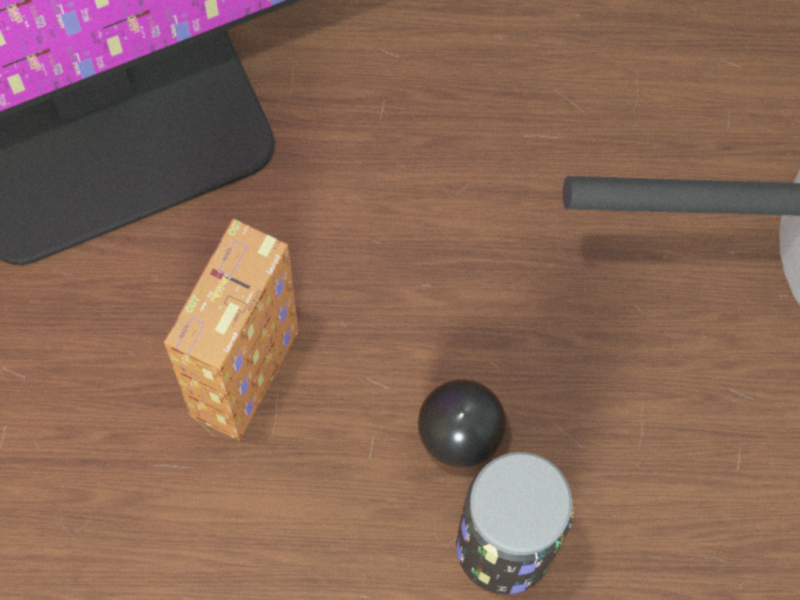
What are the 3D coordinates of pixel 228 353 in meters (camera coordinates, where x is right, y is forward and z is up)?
(-0.104, 1.127, -0.032)

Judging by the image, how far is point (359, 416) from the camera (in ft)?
4.28

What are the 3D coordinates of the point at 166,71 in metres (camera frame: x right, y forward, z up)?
(-0.172, 1.372, 0.168)

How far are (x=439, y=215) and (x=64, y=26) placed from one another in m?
0.31

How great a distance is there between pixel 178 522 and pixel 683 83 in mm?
491

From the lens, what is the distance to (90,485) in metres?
1.28

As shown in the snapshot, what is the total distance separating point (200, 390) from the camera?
1206 mm

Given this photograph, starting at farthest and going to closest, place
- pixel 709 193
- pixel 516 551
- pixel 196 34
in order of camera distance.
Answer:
pixel 196 34, pixel 709 193, pixel 516 551

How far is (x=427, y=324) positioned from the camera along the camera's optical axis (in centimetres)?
132.5

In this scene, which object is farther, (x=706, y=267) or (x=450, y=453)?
(x=706, y=267)

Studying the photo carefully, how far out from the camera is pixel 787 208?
48.64 inches

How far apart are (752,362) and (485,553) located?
0.28m

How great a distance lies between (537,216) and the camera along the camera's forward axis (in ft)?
4.43

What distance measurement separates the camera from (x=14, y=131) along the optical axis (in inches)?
53.34

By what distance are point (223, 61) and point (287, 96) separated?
5.4 centimetres

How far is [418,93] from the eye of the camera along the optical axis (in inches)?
54.35

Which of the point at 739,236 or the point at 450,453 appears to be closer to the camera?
the point at 450,453

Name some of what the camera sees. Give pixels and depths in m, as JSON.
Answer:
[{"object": "ball", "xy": [462, 423], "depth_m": 1.241}]
